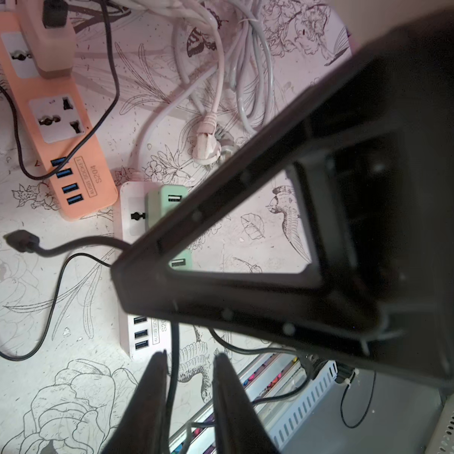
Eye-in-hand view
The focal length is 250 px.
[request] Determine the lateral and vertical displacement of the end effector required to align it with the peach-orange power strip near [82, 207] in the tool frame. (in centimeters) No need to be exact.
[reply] Shift it 9 cm left and 0 cm up.
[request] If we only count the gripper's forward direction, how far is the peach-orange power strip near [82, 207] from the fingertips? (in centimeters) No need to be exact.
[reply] The peach-orange power strip near [82, 207] is 14 cm ahead.
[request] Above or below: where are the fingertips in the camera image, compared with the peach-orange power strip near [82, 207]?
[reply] The fingertips appear below the peach-orange power strip near [82, 207] in the camera image.
